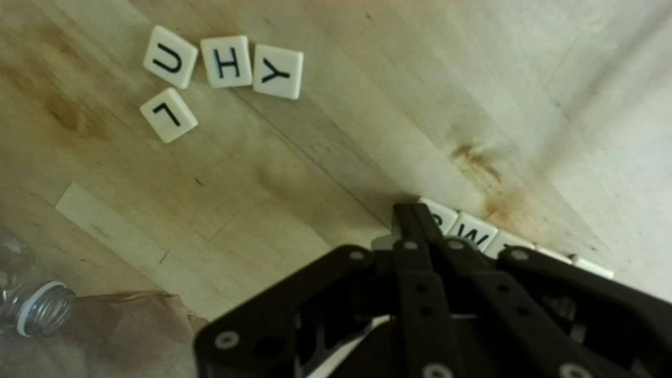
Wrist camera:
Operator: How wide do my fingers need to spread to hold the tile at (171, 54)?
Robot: 20 mm.
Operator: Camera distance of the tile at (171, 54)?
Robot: 155 mm.
